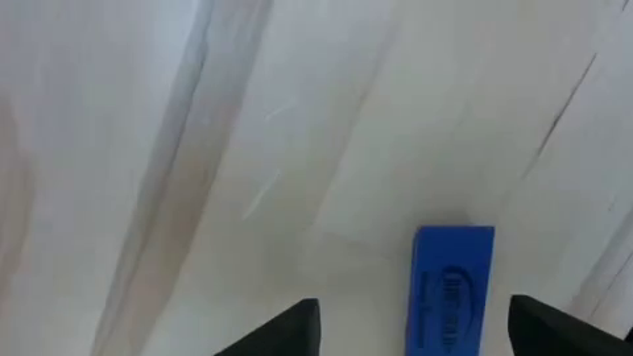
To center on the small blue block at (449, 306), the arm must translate right.
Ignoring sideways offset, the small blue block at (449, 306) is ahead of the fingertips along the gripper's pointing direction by 0.3 in.
